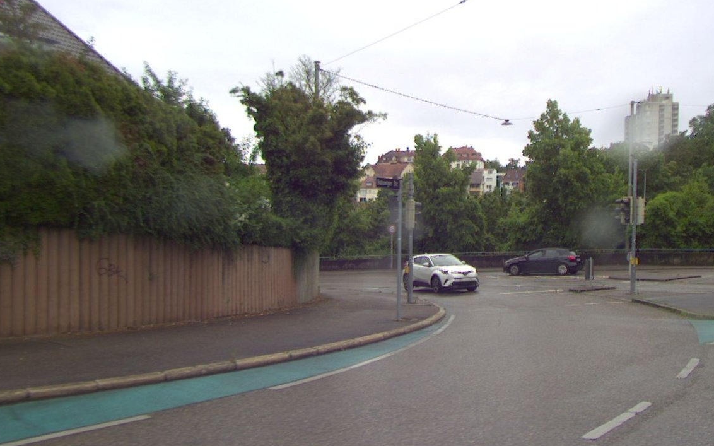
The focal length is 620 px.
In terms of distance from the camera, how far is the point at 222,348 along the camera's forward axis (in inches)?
360

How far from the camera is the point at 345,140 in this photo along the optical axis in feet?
57.7

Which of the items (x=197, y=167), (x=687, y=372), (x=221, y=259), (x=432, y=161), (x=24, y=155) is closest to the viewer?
(x=687, y=372)

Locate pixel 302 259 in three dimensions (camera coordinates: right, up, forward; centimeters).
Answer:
(-152, -101, 1786)

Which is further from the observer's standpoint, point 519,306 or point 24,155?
point 519,306

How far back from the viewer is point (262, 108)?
16604 millimetres

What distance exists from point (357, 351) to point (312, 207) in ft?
26.4

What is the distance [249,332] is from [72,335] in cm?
267

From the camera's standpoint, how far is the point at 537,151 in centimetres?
3872

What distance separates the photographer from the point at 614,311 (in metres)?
14.2

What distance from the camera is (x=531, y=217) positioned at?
40140 millimetres

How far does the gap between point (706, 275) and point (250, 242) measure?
18.4 meters

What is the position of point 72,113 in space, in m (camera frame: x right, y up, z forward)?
(-4.18, 1.54, 9.67)

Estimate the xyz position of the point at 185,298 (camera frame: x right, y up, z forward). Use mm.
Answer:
(-3350, -1436, 12543)

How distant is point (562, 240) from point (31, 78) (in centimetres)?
3526

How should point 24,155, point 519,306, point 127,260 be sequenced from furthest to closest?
point 519,306 > point 127,260 > point 24,155

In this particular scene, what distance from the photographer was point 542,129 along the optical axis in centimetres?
3953

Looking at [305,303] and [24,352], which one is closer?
[24,352]

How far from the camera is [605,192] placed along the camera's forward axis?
37.1 metres

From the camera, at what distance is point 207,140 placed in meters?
12.7

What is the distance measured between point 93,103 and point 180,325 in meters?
4.06

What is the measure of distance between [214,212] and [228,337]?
10.5 ft

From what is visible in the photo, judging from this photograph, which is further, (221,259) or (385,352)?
(221,259)
